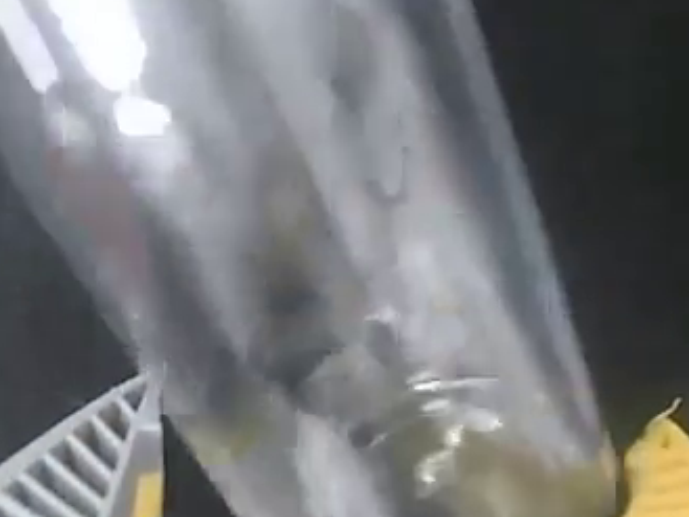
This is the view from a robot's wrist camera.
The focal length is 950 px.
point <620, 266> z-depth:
0.137 meters
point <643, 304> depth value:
0.140 meters
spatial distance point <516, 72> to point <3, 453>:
0.092 meters
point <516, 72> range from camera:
0.123 meters
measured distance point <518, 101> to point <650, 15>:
0.019 meters
